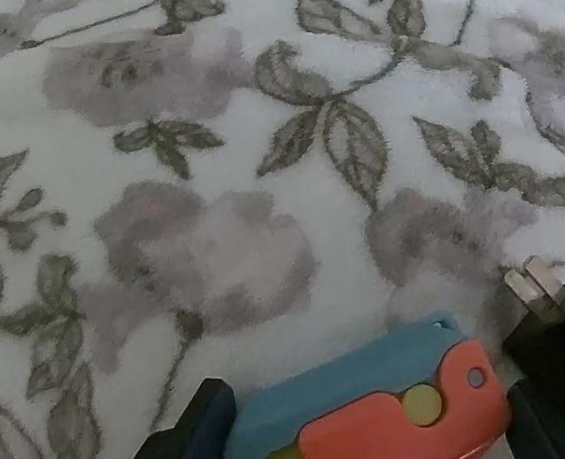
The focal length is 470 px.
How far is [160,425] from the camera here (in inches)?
4.73

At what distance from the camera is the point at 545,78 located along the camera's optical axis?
6.27 inches

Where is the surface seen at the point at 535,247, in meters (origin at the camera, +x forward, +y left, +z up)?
(0.140, -0.084, -0.005)

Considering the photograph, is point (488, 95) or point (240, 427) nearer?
point (240, 427)

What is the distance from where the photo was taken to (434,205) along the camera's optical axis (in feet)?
0.47

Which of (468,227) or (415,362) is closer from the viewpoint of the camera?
(415,362)

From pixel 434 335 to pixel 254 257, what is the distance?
0.184 ft

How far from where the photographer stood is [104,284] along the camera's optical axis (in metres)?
0.13

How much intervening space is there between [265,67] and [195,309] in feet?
0.27

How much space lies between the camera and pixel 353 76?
0.15 m

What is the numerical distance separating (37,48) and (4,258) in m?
0.08

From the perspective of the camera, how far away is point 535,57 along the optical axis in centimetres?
16.3

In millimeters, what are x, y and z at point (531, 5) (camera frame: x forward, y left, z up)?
(178, -110, 107)

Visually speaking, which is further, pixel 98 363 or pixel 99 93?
pixel 99 93

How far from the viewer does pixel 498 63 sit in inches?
6.36

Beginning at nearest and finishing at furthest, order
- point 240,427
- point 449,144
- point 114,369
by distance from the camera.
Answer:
point 240,427 → point 114,369 → point 449,144

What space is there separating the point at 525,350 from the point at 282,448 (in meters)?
0.07

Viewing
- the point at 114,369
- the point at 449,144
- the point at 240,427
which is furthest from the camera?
the point at 449,144

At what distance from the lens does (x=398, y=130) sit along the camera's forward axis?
0.494 ft

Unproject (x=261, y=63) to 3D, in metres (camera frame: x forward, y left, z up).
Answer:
(0.153, 0.009, 0.056)

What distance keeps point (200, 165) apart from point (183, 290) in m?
0.04

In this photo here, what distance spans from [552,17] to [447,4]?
0.182 ft

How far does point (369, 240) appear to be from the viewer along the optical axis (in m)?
0.14
